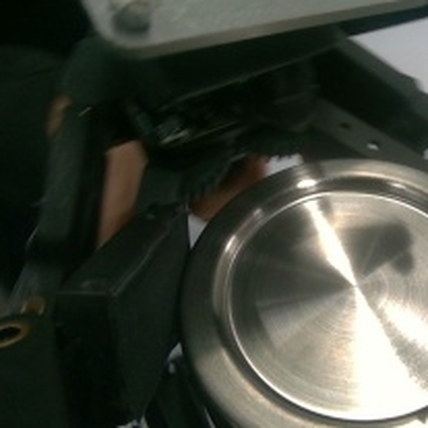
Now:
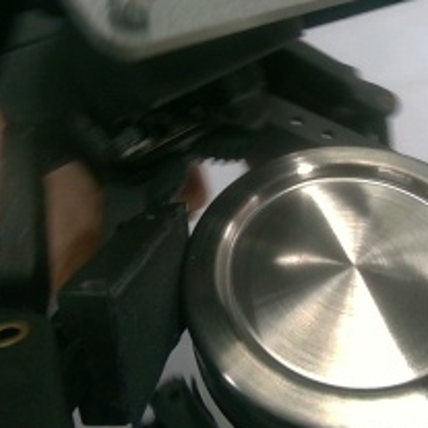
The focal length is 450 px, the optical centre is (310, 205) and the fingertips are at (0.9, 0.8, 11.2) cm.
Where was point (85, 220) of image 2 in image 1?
[134, 195]
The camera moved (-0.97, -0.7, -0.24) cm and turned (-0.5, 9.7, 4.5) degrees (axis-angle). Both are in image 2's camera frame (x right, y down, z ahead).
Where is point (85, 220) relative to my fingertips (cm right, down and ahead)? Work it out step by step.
Match in image 1: (134, 195)
Lens distortion: small
Corrected for the turn = (134, 195) rotated by (0.5, -9.7, -4.5) degrees = (39, 208)
Shift in x = 39 − 85 = -46 px
Pixels from centre = 39 − 310 = -271 px
Depth = (focal length × move right − pixels from centre × move ahead) / shift = (450 × (-0.97) − (-271) × (-0.24)) / (-46) = (-436.5 − 65.04) / (-46) = -501.54 / (-46) = 10.9 cm
Right of the camera = (x − centre x) × depth / focal length = (85 − 310) × 10.9 / 450 = -5.5 cm
Down from the camera = (y − centre y) × depth / focal length = (220 − 205) × 10.9 / 450 = 0.4 cm
Offset = (right, down, depth) − fingertips = (-5.5, 0.4, 10.9) − (0.9, 0.8, 11.2) = (-6.4, -0.4, -0.3) cm
Between the fingers? no
